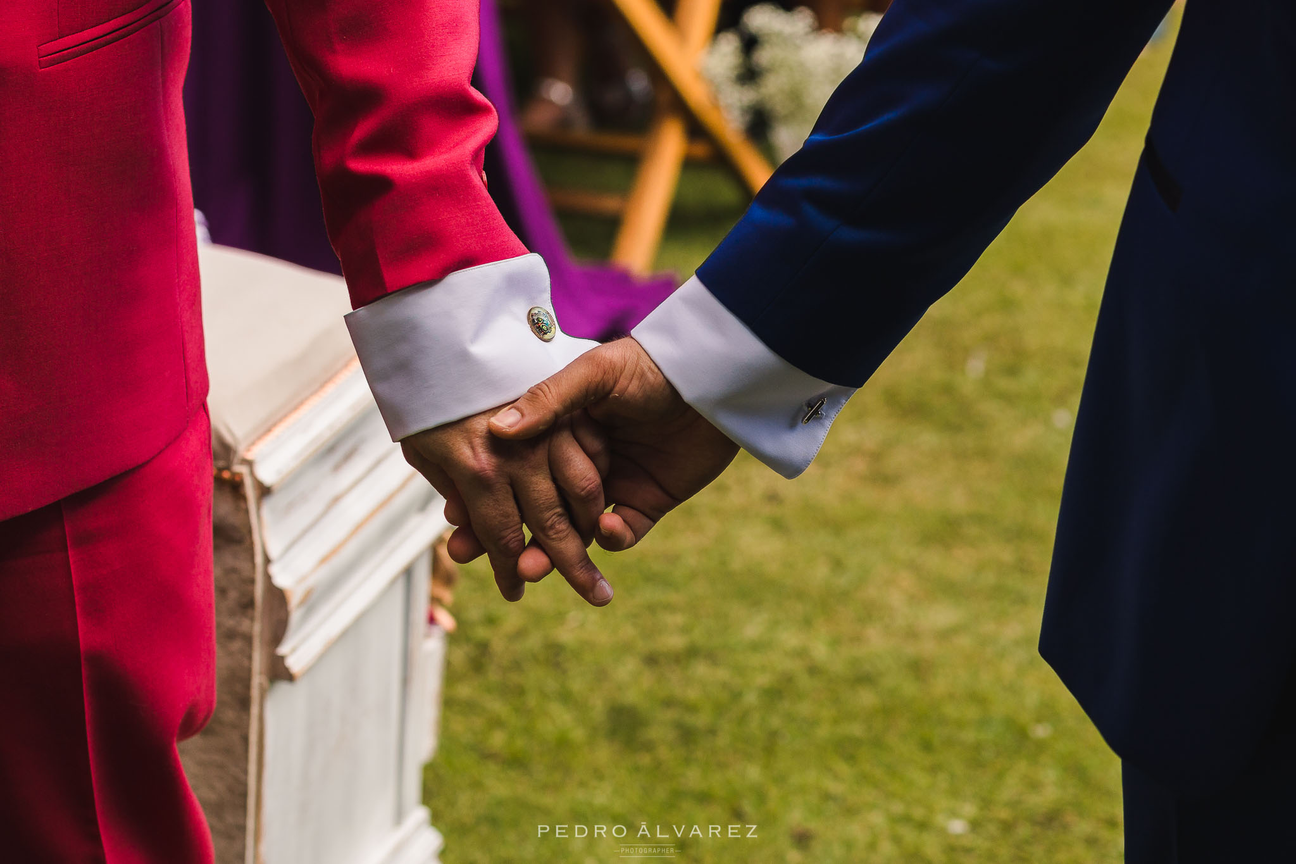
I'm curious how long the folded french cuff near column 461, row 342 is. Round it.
0.10 meters
